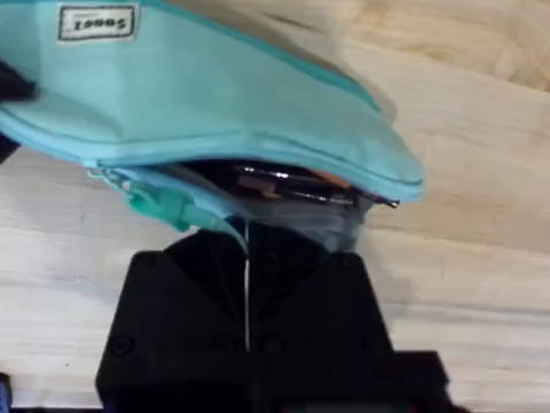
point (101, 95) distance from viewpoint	0.16 m
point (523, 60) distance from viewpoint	0.27 m
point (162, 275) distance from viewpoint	0.15 m
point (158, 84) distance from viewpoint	0.17 m
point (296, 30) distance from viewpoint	0.23 m
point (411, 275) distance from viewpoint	0.40 m
